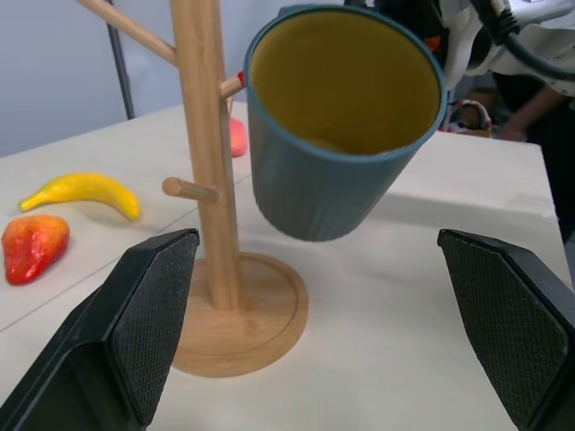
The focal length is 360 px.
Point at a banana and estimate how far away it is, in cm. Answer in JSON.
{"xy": [85, 190], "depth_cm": 42.9}
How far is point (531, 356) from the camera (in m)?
0.063
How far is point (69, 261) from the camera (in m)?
0.337
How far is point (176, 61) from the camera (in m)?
0.182
